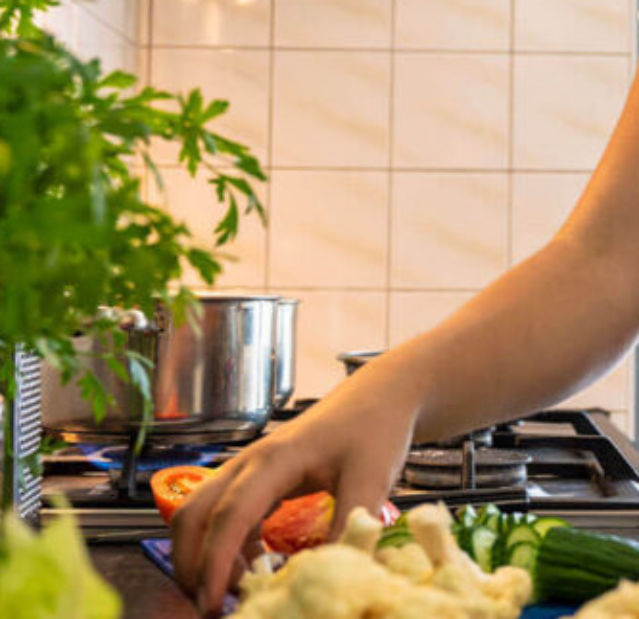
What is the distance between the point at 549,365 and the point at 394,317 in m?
1.69

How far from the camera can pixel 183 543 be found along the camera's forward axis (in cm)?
66

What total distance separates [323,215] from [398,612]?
2095 mm

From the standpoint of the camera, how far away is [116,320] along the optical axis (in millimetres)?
545

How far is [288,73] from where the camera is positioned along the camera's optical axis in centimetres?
257

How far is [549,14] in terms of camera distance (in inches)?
99.7

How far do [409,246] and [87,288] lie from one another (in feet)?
6.82

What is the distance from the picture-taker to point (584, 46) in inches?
99.7

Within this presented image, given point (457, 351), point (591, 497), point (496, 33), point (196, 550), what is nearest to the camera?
point (196, 550)

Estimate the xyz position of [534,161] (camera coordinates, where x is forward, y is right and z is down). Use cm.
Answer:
(255, 40, -28)

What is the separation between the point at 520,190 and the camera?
2.55 m

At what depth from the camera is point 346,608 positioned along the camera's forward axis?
0.48 m

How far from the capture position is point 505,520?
781 millimetres

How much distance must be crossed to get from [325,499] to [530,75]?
185 centimetres

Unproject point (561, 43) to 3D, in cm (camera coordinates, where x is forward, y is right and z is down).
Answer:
(253, 45, -50)

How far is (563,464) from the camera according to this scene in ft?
4.39

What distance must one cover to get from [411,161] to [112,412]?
1.41m

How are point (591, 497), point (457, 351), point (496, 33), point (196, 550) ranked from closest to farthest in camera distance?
point (196, 550)
point (457, 351)
point (591, 497)
point (496, 33)

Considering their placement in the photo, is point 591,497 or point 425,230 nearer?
point 591,497

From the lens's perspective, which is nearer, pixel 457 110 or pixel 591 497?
pixel 591 497

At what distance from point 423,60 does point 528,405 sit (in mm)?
1775

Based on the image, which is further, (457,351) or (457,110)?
(457,110)

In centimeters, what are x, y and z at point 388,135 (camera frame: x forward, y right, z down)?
(257, 13, -33)
